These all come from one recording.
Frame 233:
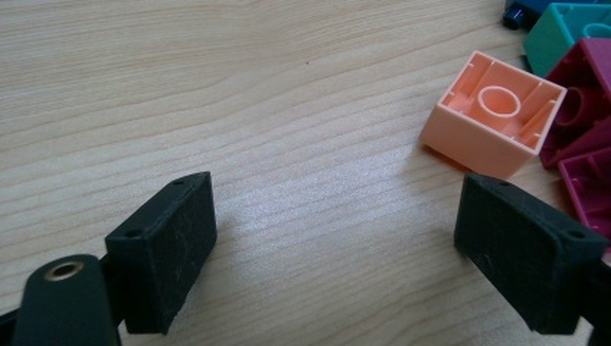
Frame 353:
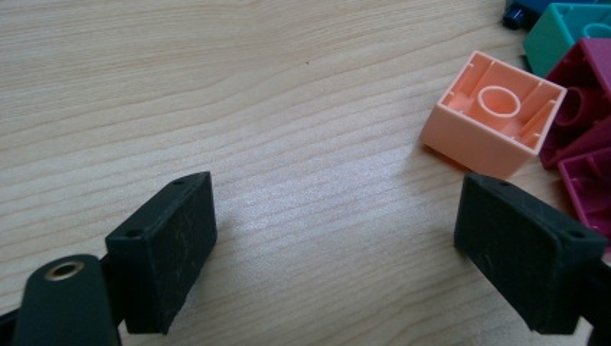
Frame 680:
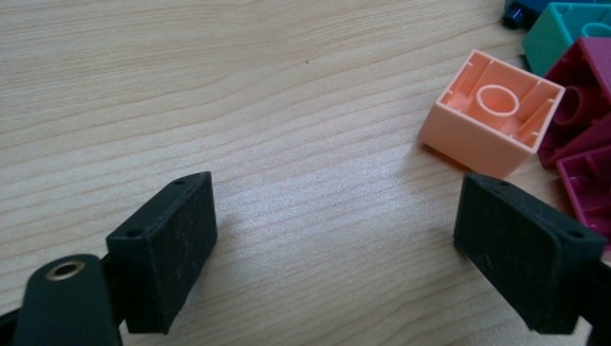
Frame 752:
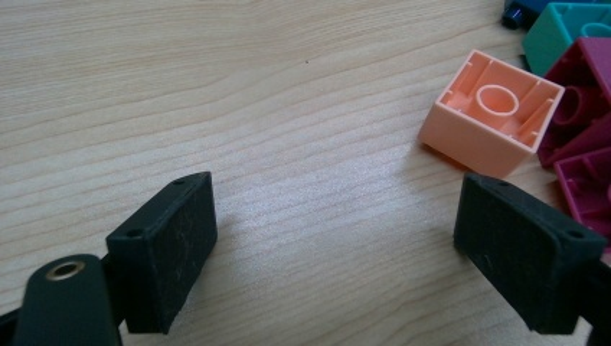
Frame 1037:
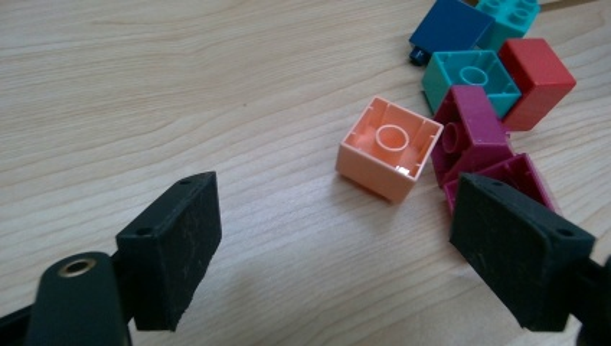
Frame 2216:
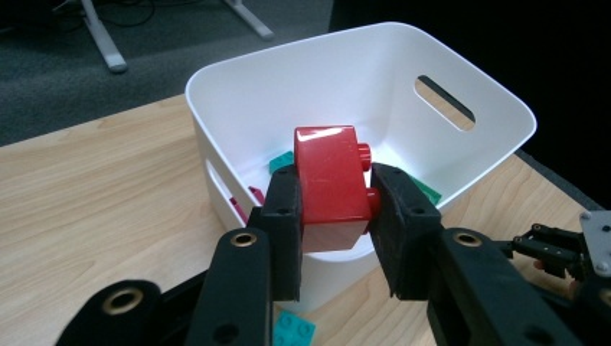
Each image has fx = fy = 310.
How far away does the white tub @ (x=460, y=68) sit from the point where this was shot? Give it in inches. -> Looks like 12 inches.
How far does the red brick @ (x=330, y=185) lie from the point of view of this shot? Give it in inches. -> Depth: 4 inches.
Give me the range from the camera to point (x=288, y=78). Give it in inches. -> It's roughly 12 inches from the lens.
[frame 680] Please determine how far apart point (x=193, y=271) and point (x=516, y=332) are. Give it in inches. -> About 4 inches apart.
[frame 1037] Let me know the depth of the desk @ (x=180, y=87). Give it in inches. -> 7 inches or so.
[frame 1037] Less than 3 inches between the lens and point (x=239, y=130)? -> No
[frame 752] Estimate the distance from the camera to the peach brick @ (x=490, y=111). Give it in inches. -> The peach brick @ (x=490, y=111) sits about 4 inches away.
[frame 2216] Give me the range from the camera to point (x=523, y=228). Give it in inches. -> Estimated at 15 inches.
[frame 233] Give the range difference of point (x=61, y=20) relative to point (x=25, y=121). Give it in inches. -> Something like 1 inch.
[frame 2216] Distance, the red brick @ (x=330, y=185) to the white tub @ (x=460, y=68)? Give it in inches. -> Estimated: 11 inches.
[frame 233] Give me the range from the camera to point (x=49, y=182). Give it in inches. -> 4 inches.
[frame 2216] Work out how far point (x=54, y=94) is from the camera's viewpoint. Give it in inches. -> The depth is 48 inches.
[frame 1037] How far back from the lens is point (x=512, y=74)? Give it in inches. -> Depth: 6 inches.
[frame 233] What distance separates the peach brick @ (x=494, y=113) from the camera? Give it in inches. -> The depth is 4 inches.
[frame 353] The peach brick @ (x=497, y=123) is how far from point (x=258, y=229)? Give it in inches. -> Around 3 inches, point to point.
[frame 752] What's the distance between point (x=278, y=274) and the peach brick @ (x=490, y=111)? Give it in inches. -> Approximately 3 inches.
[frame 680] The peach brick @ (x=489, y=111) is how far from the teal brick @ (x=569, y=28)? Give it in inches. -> It's about 3 inches.
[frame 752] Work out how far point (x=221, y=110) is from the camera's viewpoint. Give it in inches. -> Maybe 5 inches.
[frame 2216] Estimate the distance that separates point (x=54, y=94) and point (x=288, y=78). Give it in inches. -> ~54 inches
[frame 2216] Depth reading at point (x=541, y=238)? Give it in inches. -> Maybe 12 inches.
